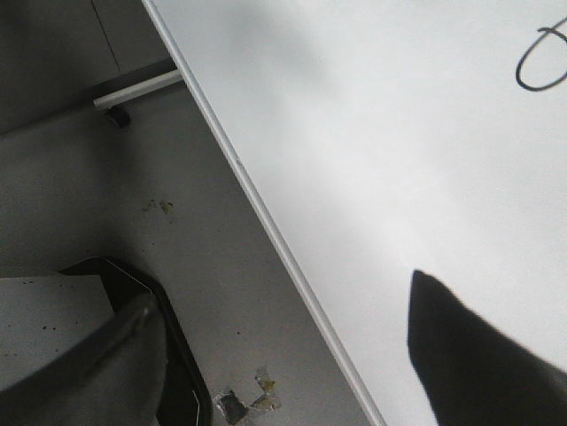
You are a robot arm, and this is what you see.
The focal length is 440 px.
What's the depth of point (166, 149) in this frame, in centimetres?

124.3 cm.

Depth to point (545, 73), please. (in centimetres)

26.9 cm.

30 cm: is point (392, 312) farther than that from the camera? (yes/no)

Yes.

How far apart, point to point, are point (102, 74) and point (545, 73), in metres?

1.105 m.

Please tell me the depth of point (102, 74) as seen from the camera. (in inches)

45.0 in.

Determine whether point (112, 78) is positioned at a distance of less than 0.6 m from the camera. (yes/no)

No.

